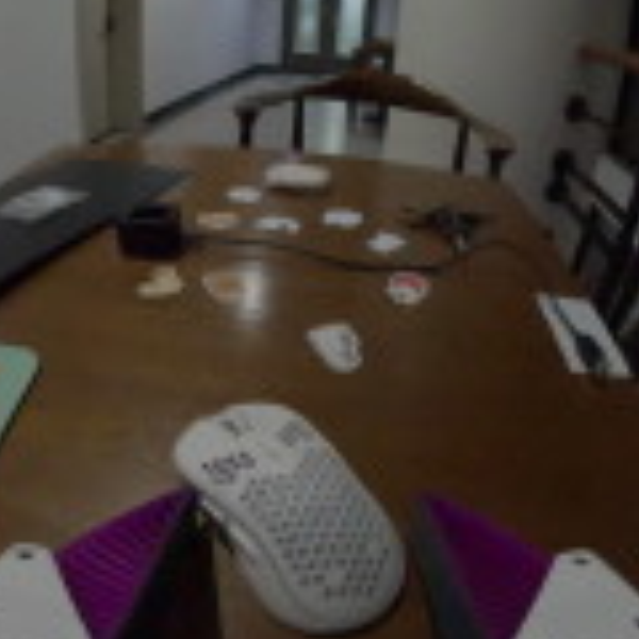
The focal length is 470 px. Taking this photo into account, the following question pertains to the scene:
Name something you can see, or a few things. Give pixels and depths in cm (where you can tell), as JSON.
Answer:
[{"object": "white perforated mouse", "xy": [295, 513]}, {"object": "closed laptop", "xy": [13, 231], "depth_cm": 38.2}, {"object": "round wooden table", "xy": [508, 428], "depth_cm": 25.6}]

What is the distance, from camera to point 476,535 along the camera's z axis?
112mm

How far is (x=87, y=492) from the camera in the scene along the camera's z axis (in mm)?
196

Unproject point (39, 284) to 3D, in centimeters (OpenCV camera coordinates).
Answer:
(-22.8, -3.0, 33.3)

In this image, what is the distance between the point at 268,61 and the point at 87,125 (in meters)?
4.184

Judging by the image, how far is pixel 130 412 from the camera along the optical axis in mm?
241

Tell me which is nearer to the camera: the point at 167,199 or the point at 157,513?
the point at 157,513

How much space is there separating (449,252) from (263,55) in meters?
7.027

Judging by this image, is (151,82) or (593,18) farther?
(151,82)

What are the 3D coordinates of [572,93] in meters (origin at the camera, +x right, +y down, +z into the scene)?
(0.800, -0.713, 1.178)

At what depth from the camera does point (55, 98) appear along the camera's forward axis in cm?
226.0

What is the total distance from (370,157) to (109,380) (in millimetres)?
3331

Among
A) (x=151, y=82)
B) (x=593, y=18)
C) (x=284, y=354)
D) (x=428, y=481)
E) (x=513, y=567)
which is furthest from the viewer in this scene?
(x=151, y=82)

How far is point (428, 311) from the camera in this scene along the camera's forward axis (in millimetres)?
345

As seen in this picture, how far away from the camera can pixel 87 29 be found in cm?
256.9

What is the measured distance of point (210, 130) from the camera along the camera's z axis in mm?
3523

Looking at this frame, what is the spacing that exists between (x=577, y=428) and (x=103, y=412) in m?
0.286

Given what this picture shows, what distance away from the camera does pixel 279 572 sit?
14.7 cm
